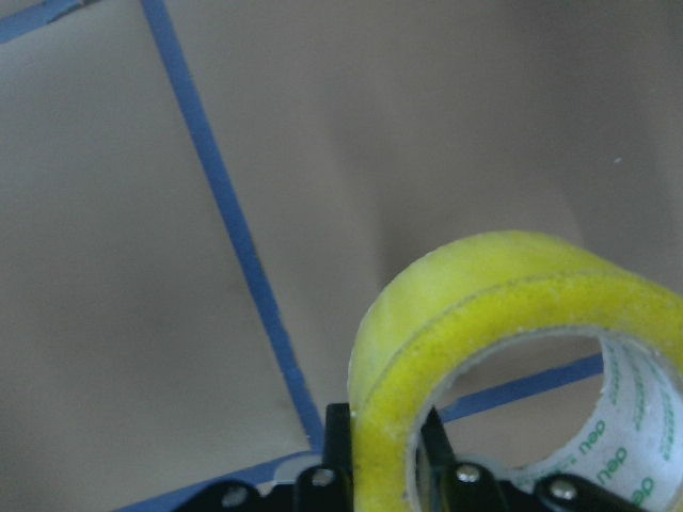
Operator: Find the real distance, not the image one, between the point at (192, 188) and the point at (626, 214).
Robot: 201 mm
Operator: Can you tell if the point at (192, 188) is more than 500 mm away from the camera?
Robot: no
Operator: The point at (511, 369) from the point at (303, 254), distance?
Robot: 114 mm
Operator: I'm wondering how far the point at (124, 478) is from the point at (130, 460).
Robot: 11 mm
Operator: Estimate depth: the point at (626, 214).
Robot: 226 mm
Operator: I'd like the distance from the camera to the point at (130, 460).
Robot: 247 mm
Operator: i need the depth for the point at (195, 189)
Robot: 230 mm
